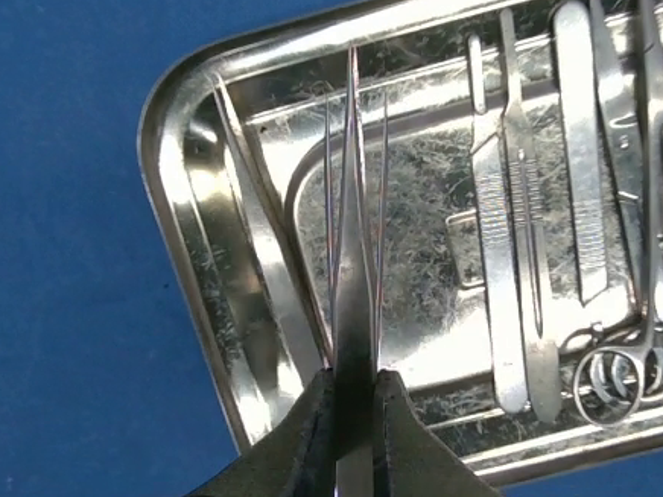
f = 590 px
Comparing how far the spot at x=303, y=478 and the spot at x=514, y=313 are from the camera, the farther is the spot at x=514, y=313.
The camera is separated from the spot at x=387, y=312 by 20 cm.
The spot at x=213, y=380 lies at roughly 21 cm from the camera.
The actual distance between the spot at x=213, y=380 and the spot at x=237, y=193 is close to 6 cm.
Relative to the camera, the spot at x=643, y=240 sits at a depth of 19 cm.
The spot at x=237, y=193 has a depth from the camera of 20 cm.
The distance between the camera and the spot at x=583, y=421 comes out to 20 cm.
